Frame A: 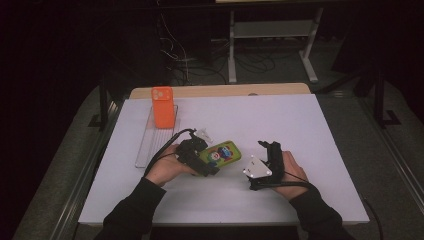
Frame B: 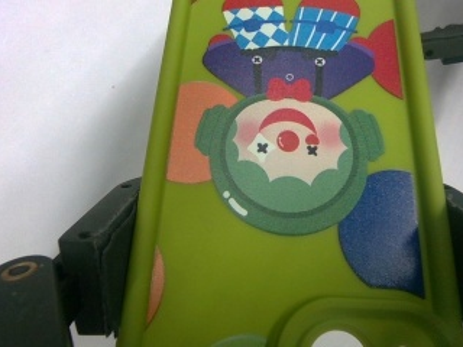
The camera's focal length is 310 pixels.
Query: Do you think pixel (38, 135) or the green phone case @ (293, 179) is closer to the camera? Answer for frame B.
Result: The green phone case @ (293, 179).
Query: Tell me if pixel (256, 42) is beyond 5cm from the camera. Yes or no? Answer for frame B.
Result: Yes.
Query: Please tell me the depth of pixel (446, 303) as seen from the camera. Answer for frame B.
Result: 5.9cm.
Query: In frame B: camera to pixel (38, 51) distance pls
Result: 17.4cm.
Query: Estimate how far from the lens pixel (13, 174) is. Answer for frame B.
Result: 15.3cm.
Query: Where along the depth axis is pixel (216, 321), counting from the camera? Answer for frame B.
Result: 6.2cm.
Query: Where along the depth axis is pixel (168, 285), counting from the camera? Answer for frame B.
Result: 6.5cm.
